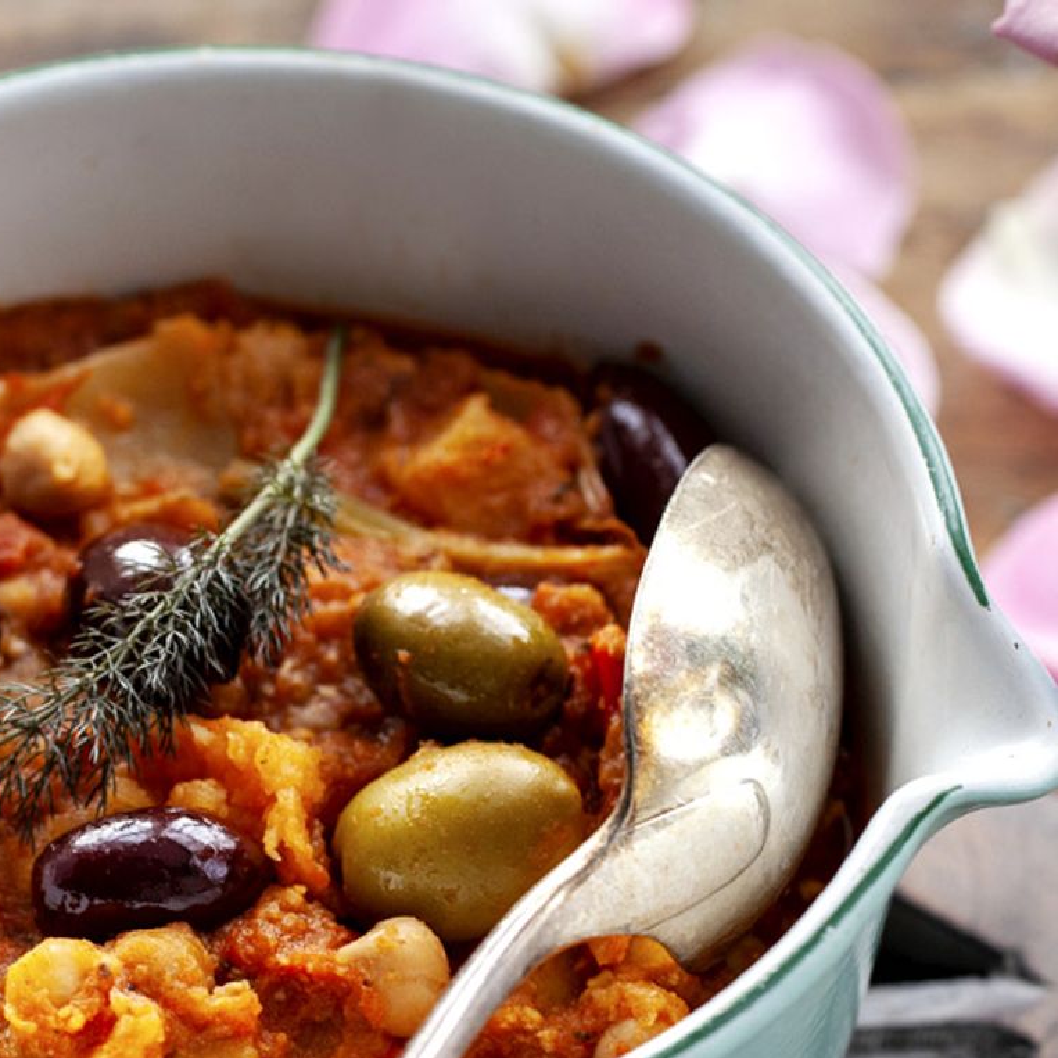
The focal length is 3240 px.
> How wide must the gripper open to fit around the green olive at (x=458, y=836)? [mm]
18mm.
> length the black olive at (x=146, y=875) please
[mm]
22mm.
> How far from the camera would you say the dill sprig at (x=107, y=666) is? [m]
0.324m.
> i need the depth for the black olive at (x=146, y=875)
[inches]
12.0in.
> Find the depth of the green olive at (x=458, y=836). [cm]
31.0cm.
